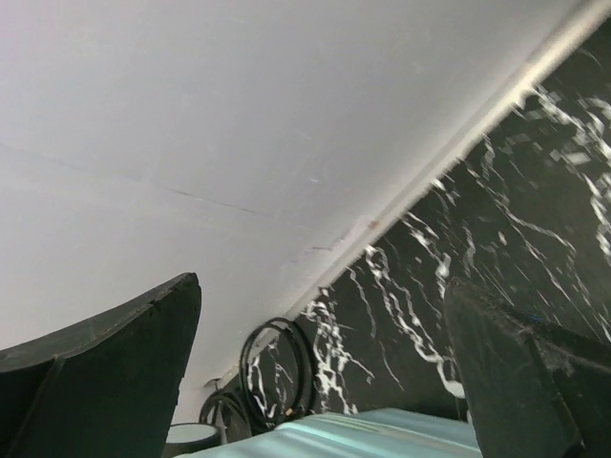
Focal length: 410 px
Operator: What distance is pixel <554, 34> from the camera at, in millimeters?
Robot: Maybe 336 millimeters.
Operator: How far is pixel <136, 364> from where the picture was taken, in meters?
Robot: The depth is 0.104 meters.
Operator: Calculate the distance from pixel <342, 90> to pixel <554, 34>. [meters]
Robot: I get 0.189 meters.
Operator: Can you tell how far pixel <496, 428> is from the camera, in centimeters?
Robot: Estimated at 10.2 centimeters.
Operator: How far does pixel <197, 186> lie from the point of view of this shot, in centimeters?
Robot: 36.6 centimeters.
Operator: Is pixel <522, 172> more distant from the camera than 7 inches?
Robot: Yes.
